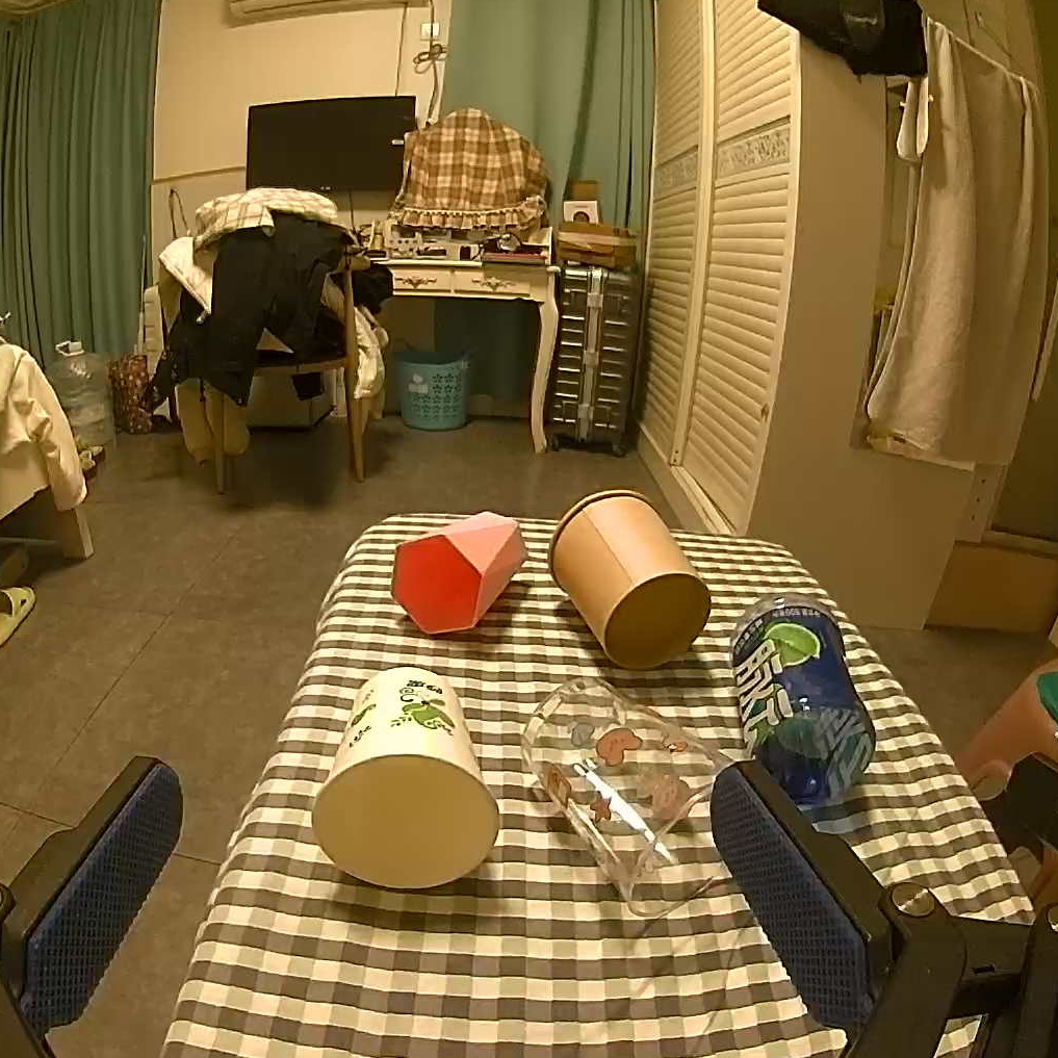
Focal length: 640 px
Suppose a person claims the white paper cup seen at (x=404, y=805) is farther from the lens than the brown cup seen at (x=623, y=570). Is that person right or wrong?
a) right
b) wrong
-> b) wrong
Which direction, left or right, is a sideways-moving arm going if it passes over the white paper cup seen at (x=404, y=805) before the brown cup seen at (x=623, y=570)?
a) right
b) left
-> a) right
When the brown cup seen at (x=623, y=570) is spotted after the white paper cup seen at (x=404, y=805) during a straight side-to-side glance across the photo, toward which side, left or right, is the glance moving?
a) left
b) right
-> b) right
